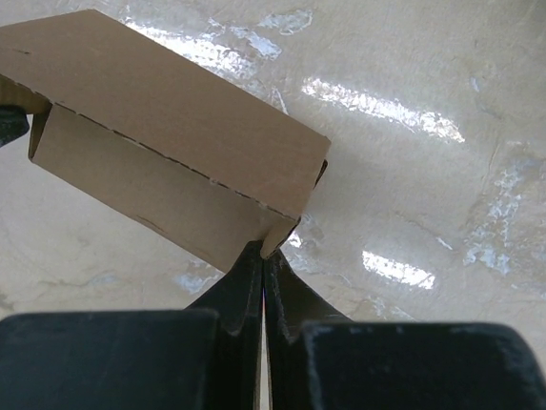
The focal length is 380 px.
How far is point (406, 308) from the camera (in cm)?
25.4
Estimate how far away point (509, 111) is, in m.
0.221
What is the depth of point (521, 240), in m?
0.235
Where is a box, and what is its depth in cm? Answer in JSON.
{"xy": [156, 136], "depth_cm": 9.8}
